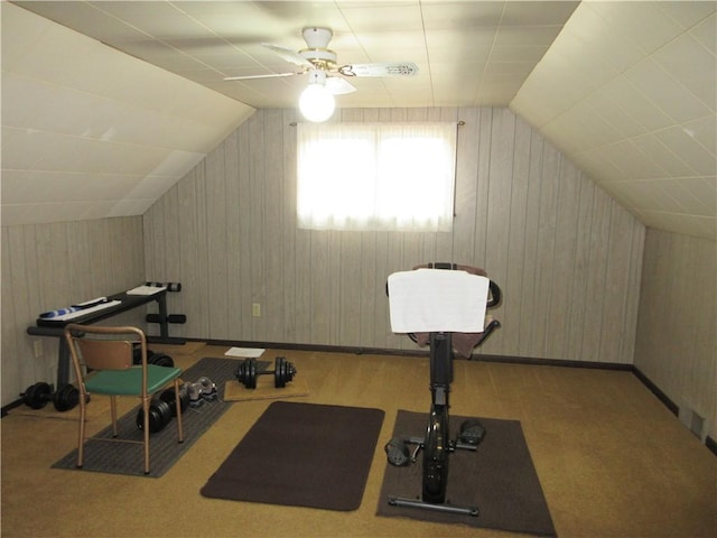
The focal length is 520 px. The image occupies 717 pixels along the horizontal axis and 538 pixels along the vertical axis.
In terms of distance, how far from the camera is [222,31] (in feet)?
8.05

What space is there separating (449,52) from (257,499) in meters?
2.46

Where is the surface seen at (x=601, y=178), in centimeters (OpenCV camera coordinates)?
(183, -68, 395)

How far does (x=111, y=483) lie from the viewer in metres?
2.66

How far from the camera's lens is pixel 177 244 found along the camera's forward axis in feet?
16.2

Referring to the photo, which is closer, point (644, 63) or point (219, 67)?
point (644, 63)

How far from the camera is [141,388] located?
274cm

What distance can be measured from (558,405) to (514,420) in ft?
1.54

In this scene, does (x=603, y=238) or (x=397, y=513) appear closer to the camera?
(x=397, y=513)

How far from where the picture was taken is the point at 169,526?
2.34 metres

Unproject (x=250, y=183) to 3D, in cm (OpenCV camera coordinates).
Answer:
(-99, -78, 476)

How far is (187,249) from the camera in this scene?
16.2 ft

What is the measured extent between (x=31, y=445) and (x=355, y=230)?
280 centimetres

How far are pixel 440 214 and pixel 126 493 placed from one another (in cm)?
305

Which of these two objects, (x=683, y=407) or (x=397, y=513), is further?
(x=683, y=407)

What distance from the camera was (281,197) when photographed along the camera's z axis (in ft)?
15.5

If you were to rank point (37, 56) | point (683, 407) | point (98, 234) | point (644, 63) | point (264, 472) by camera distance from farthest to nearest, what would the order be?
1. point (98, 234)
2. point (683, 407)
3. point (264, 472)
4. point (37, 56)
5. point (644, 63)

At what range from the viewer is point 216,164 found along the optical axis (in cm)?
479

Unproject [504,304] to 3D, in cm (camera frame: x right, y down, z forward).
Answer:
(127, 31, 455)

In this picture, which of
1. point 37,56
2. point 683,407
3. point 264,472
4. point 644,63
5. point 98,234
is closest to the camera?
point 644,63

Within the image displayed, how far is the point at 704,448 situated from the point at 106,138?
4.13m

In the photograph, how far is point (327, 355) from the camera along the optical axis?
4750 millimetres

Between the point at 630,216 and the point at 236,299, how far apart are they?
3516 mm
